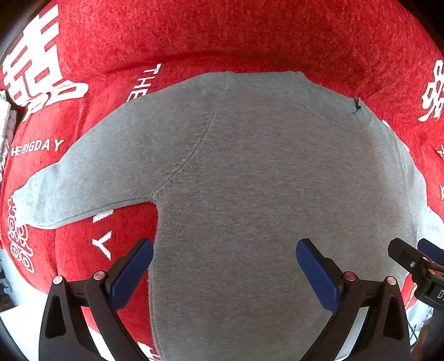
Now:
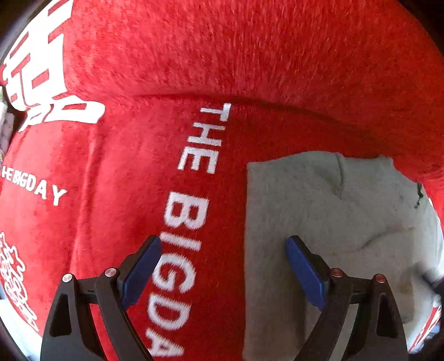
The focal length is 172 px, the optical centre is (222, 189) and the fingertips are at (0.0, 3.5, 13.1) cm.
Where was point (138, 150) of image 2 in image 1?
[107, 103]
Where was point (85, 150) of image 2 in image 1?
[77, 113]
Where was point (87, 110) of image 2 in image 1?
[77, 90]
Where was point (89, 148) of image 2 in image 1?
[79, 111]
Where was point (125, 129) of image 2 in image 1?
[101, 95]
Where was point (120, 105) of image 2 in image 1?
[98, 82]
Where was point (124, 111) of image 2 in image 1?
[100, 85]
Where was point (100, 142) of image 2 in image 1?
[86, 106]
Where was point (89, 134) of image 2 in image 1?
[79, 104]
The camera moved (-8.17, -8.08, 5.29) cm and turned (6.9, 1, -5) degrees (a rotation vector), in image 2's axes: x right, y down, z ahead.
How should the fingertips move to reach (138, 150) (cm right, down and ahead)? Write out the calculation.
In image 1: (107, 103)
Lens distortion: too large to triangulate
Depth by eye ≈ 14.7 cm
Right of the camera ≈ -8.1 cm
Down from the camera ≈ -3.7 cm
From the fingertips = (right, down, depth) − fingertips = (-8.1, -3.7, 14.7) − (0.0, 3.5, 13.1) = (-8.1, -7.2, 1.6) cm
Is that point where the fingertips would close? no
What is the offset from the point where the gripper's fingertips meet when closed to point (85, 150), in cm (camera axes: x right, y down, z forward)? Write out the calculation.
In image 1: (77, 113)
Lens distortion: too large to triangulate
Depth by eye ≈ 14.8 cm
Right of the camera ≈ -15.9 cm
Down from the camera ≈ -4.5 cm
From the fingertips = (right, down, depth) − fingertips = (-15.9, -4.5, 14.8) − (0.0, 3.5, 13.1) = (-15.9, -8.0, 1.7) cm
Is that point where the fingertips would close? no
